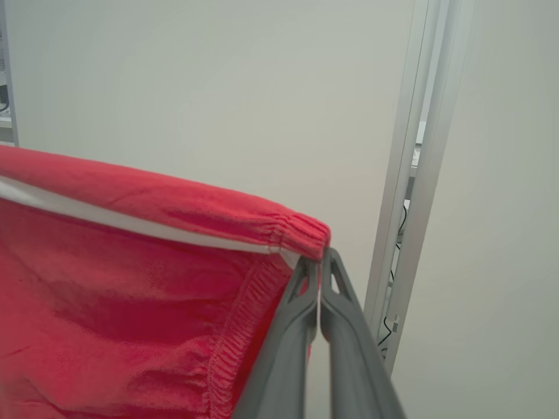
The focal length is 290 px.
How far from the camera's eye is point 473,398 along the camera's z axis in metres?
0.411

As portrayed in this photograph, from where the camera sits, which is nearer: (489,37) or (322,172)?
(489,37)

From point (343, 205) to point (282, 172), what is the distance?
0.434 feet

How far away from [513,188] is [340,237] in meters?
0.277

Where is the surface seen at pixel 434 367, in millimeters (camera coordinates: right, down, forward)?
(266, 273, 444)

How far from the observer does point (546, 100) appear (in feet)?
1.139

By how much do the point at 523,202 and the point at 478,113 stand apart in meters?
0.146

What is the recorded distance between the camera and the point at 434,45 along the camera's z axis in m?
0.393

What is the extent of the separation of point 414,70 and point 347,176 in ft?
0.609

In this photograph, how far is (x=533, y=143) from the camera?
361 millimetres

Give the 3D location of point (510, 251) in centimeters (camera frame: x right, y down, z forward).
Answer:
(34.5, 6.2, 38.3)

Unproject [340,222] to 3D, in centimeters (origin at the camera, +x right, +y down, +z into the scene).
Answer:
(11.1, 2.3, 50.8)

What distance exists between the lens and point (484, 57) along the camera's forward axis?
371 mm

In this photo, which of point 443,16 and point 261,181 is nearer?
point 443,16

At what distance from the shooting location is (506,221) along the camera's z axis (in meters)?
0.385

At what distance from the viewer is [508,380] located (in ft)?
1.261

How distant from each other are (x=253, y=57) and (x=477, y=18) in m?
0.345

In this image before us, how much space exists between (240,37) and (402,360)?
63.2cm

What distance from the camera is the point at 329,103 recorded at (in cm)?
48.3

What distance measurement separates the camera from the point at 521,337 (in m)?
0.376

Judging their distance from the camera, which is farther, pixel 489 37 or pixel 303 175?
pixel 303 175
